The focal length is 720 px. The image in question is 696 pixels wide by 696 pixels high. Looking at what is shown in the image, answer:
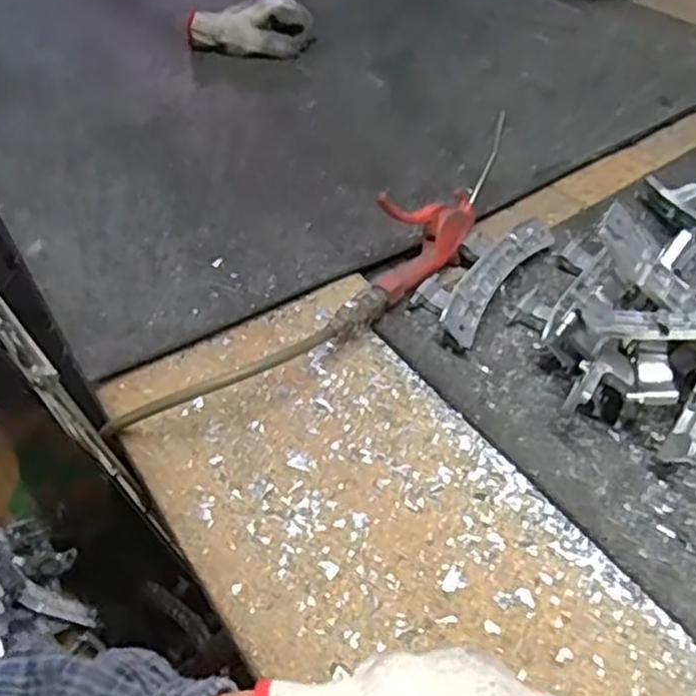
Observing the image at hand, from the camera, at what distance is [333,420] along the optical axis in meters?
0.498

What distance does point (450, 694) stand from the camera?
0.822 feet

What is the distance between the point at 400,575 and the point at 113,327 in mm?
295

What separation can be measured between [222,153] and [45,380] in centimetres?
41.0

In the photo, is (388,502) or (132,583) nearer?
(388,502)

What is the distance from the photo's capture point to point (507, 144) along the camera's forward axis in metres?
0.717

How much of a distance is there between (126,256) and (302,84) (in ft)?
1.106

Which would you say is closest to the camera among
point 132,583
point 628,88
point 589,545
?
point 589,545

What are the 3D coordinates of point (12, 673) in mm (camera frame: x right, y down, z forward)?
(-135, 131, 290)

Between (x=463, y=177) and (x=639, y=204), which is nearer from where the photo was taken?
(x=639, y=204)

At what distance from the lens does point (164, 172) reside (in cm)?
71.2

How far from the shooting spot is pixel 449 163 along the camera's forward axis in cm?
71.6

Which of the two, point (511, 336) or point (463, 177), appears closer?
point (511, 336)

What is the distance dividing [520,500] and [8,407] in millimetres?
1125

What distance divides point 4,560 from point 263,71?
768 mm

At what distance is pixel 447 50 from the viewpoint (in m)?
0.864

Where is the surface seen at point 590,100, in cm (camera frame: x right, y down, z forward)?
(26.0, -26.5, 76.7)

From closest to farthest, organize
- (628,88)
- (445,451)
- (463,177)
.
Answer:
(445,451) < (463,177) < (628,88)

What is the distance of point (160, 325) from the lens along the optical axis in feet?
1.847

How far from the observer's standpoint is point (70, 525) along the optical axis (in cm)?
111.3

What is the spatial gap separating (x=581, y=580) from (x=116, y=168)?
57.7cm

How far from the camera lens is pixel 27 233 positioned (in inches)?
25.67

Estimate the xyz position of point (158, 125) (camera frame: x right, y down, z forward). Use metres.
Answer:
(-0.203, -0.239, 0.776)
